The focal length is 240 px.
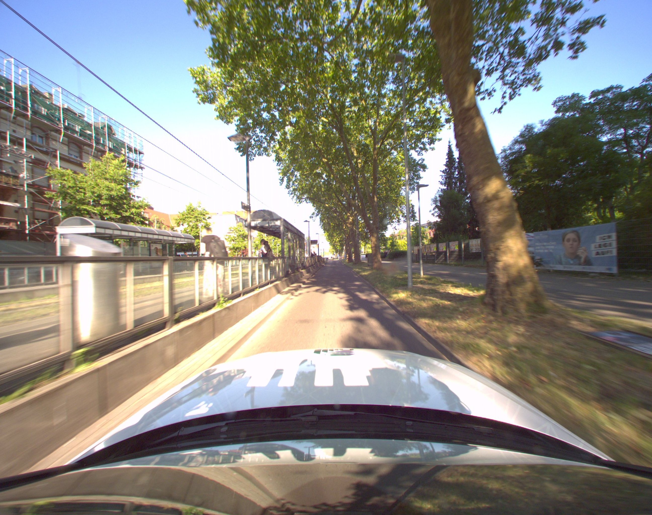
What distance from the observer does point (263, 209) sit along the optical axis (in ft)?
37.6

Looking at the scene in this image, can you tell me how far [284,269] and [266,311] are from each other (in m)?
4.92

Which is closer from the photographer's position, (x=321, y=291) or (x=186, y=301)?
(x=186, y=301)

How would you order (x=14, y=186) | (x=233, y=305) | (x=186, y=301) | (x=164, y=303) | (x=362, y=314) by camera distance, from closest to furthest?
(x=164, y=303) < (x=186, y=301) < (x=233, y=305) < (x=362, y=314) < (x=14, y=186)

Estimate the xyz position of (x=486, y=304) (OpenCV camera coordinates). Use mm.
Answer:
(3067, 950, 4803)

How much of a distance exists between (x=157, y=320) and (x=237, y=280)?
2.50 m

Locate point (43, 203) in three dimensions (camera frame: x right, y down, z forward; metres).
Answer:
(-27.65, -5.01, 23.53)

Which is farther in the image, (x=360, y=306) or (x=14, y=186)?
(x=14, y=186)

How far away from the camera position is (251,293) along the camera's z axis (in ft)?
20.6

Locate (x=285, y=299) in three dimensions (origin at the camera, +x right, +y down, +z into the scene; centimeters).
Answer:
(-150, 144, 820)

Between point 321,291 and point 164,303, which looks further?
point 321,291

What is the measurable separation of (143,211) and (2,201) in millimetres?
9234

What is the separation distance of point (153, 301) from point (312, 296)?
248 inches

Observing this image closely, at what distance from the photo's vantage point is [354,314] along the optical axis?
625cm

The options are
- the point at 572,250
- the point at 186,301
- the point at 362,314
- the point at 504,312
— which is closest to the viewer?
the point at 186,301

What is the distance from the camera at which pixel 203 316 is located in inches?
153

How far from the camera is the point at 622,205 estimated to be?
9.59 metres

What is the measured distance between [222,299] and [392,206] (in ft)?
83.2

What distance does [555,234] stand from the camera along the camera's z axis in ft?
34.9

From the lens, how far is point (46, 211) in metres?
22.9

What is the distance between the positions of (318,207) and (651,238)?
41616 mm

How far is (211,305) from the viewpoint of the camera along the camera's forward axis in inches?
180

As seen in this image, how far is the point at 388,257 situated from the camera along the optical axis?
4403 cm
